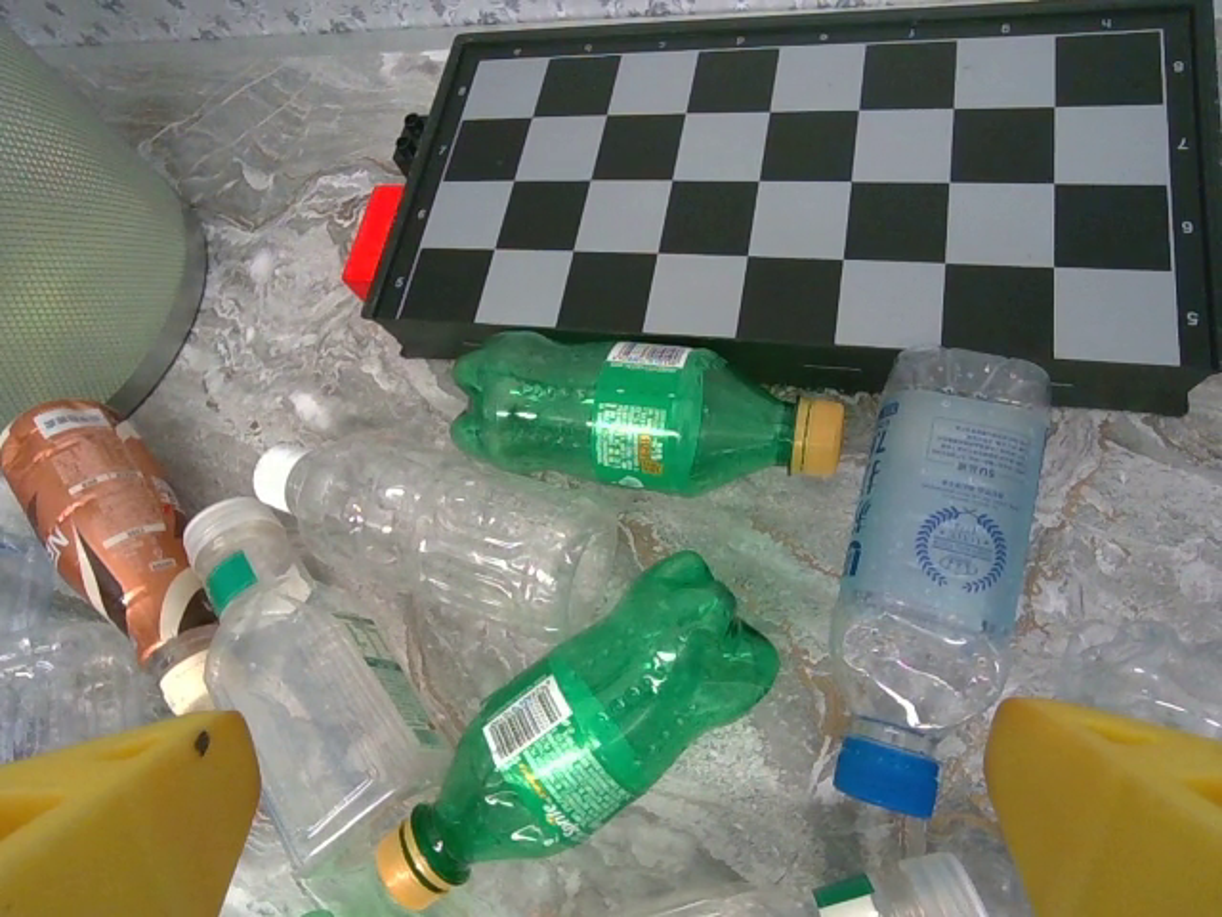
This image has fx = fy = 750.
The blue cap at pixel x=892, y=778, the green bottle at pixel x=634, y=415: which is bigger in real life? The green bottle.
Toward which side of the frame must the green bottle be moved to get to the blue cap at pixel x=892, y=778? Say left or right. Right.
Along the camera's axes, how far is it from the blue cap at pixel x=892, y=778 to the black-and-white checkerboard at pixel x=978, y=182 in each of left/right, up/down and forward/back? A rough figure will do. Right: 6 cm, then up: 22 cm, then forward: 7 cm.
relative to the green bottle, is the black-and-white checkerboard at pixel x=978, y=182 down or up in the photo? Up.
